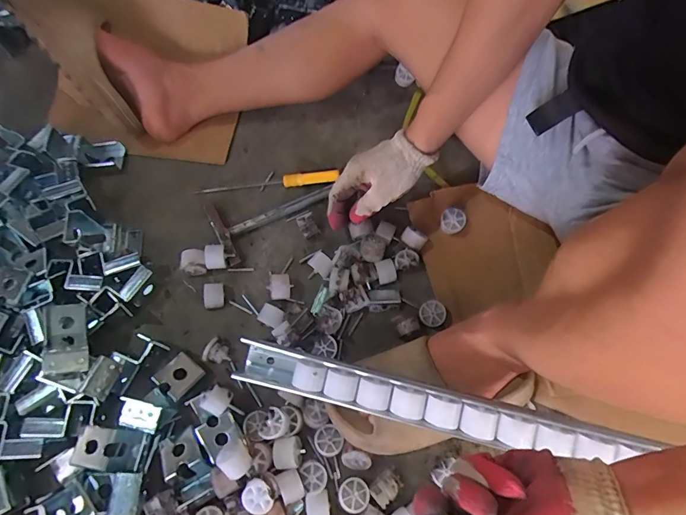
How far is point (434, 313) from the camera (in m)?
0.534
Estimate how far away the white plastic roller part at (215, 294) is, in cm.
55.6
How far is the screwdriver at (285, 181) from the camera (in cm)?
61.7
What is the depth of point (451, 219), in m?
0.568
